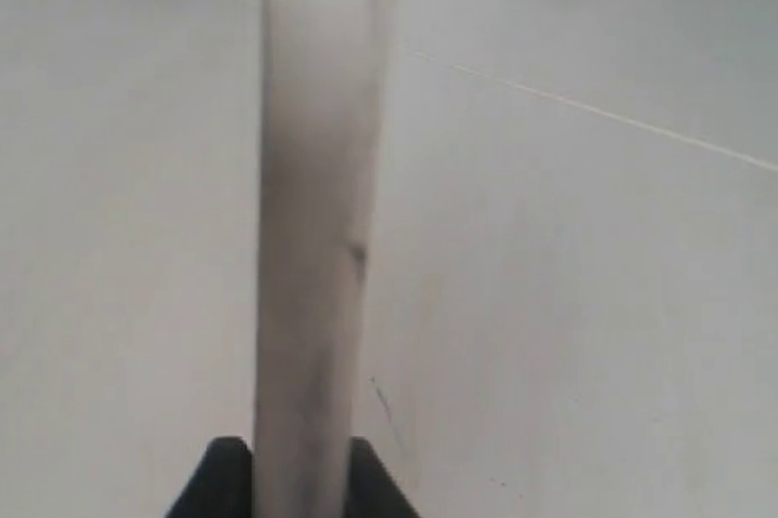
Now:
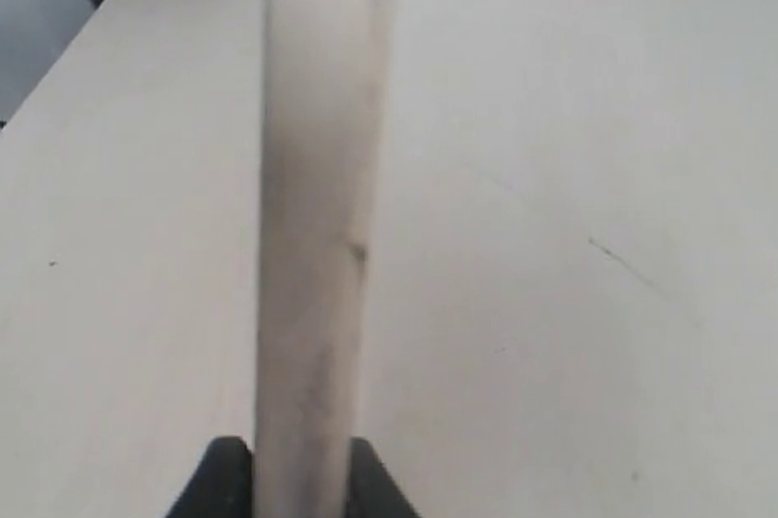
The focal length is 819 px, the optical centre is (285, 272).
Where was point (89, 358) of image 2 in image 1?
out of view
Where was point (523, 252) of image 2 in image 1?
hidden
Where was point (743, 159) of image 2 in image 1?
[533, 357]
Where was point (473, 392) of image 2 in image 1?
hidden
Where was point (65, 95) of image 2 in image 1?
out of view
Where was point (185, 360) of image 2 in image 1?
out of view
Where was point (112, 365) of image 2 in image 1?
out of view
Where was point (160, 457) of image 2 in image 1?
out of view
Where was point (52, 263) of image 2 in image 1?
out of view
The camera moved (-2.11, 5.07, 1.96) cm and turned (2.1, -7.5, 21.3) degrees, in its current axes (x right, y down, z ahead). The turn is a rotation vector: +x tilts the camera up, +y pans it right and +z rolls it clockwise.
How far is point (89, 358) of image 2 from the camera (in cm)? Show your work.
Match in image 1: out of view, so can't triangulate
Depth ≈ 35.2 cm
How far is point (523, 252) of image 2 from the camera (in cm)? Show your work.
Match in image 1: hidden, so can't triangulate
Depth ≈ 35.5 cm
